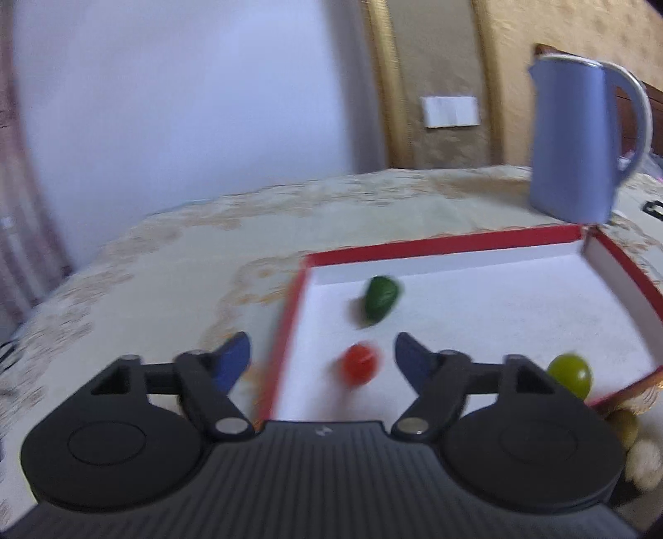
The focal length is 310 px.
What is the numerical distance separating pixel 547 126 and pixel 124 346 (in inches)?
23.49

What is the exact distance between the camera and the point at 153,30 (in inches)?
25.14

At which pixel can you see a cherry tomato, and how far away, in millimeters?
[359,366], 192 millimeters

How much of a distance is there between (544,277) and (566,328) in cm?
6.9

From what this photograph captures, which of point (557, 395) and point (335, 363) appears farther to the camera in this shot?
point (335, 363)

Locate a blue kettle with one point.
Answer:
(580,141)

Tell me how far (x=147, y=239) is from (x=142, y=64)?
24.49 inches

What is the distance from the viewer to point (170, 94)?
75.4cm

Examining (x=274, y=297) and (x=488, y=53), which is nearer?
(x=274, y=297)

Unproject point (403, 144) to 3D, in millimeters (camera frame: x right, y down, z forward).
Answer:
(225, -329, 803)

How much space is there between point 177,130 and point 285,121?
1.103 feet

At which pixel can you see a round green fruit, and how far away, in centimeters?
(571, 373), 13.0 centimeters

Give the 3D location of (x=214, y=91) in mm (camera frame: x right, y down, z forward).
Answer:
(-322, -501, 771)

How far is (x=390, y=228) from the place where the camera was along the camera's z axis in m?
0.393

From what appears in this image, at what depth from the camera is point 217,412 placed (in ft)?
0.211

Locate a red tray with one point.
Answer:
(456, 243)

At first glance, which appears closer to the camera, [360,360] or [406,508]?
[406,508]

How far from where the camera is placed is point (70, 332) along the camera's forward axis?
306 mm

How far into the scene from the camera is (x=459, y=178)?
52.7 cm

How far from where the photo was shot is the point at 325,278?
1.000 feet

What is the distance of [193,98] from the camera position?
771 mm
